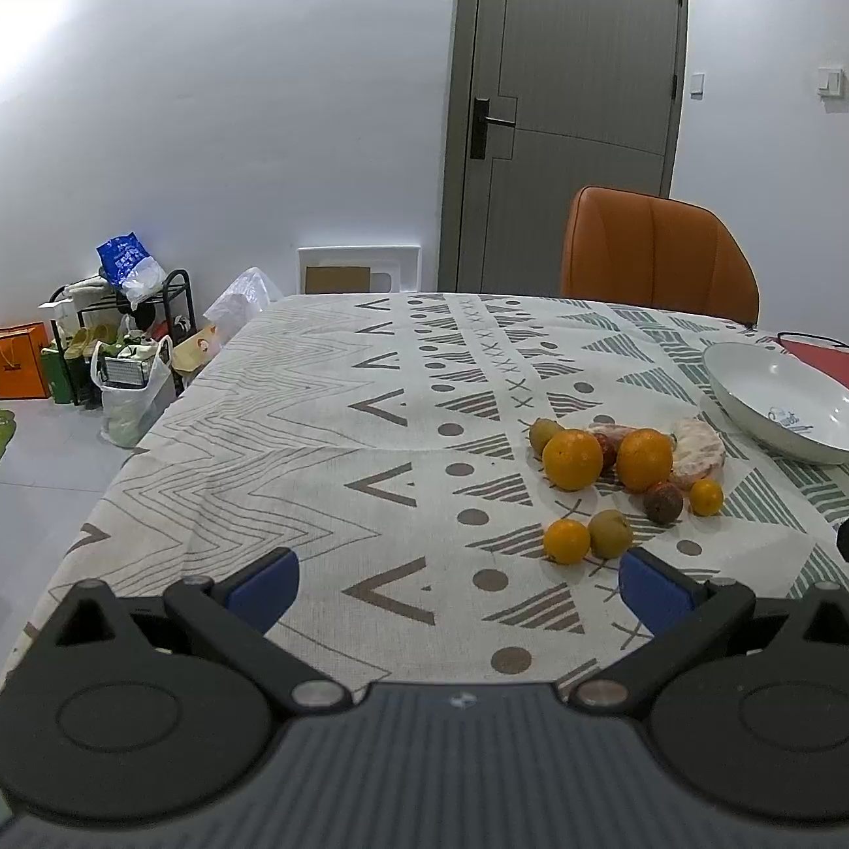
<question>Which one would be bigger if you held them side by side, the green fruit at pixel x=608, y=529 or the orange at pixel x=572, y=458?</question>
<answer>The orange</answer>
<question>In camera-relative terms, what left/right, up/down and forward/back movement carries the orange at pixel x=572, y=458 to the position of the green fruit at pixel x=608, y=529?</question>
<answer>0.5 inches to the right, 1.5 inches down, 1.7 inches back</answer>
